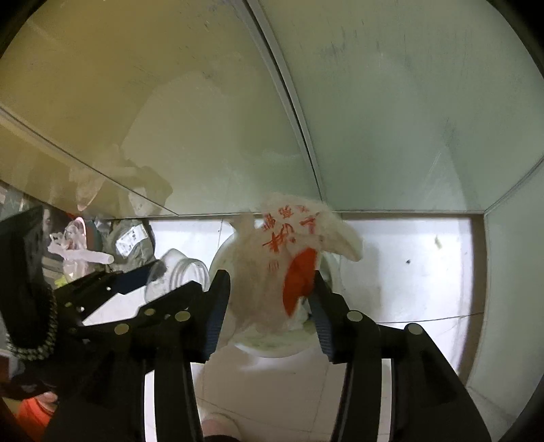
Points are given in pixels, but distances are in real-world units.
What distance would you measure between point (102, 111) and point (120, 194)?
26.6 cm

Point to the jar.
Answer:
[184, 269]

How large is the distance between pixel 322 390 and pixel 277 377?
101mm

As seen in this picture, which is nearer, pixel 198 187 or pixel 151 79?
pixel 151 79

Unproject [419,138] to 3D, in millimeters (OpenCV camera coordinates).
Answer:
(130, -73, 130)

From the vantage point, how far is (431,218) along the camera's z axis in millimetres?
330

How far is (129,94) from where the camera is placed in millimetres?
113

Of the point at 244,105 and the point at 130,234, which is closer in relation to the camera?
the point at 244,105

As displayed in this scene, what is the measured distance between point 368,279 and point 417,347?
0.341 m

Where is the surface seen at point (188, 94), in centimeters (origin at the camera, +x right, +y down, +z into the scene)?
(-5.6, -9.4, 12.2)

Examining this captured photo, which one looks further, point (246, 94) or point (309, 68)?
point (246, 94)

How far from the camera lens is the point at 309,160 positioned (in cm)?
20.0

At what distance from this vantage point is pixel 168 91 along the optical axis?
0.117 metres

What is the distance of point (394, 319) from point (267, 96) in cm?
40.8

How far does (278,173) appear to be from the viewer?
23.3cm

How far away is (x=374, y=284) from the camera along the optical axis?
34.9 cm

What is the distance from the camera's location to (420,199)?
9.36 inches

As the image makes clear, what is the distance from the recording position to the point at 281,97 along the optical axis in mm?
124
